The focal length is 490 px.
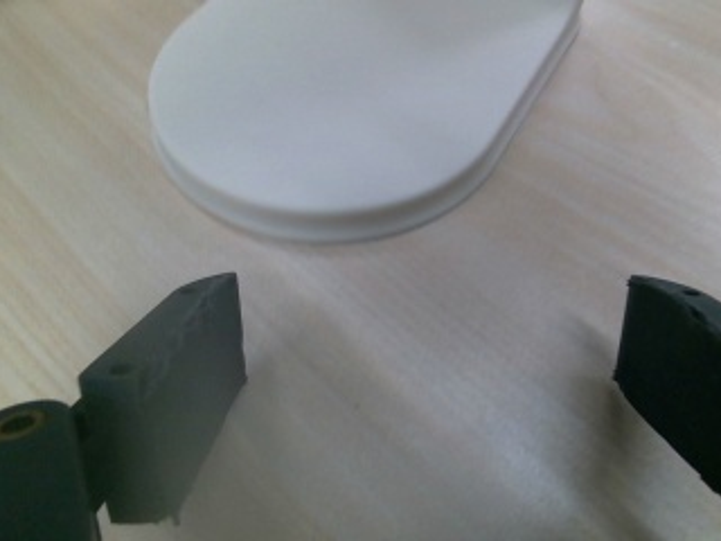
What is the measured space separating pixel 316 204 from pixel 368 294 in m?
0.027

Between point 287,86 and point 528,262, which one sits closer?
point 528,262

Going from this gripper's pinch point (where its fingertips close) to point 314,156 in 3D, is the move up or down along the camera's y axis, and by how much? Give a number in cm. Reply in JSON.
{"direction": "up", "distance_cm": 3.7}

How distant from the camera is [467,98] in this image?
143mm

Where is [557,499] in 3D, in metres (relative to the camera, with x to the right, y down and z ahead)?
(0.039, 0.046, 0.095)

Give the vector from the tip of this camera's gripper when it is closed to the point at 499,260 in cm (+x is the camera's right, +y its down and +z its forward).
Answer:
(2.0, -0.9, 1.1)

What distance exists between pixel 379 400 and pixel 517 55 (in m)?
0.114

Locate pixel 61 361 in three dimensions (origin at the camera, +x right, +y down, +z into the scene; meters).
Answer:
(-0.065, 0.020, 0.110)

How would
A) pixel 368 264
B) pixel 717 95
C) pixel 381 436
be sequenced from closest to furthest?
pixel 381 436 < pixel 368 264 < pixel 717 95

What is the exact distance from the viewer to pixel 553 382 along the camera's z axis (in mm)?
107

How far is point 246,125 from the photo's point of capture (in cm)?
13.8

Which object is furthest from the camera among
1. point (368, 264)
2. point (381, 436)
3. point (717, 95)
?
point (717, 95)

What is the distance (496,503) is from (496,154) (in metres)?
0.091

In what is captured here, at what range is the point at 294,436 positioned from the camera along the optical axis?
0.334 ft

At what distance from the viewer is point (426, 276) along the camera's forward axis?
12.1cm

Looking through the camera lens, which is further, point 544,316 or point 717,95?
point 717,95

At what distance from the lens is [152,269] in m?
0.122

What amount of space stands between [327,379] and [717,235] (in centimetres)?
10.8

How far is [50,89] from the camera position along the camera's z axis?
0.154 meters

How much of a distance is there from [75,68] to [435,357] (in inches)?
5.68

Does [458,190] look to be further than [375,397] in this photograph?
Yes

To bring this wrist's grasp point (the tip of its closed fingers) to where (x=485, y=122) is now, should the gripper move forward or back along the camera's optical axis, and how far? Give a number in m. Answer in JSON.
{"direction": "forward", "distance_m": 0.027}

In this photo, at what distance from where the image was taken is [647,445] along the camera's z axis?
10.0 centimetres

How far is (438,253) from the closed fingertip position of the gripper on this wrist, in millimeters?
17

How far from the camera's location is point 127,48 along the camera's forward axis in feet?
0.538

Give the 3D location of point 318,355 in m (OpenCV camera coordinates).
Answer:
(-0.009, 0.019, 0.111)

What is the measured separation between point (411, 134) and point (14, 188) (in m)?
0.108
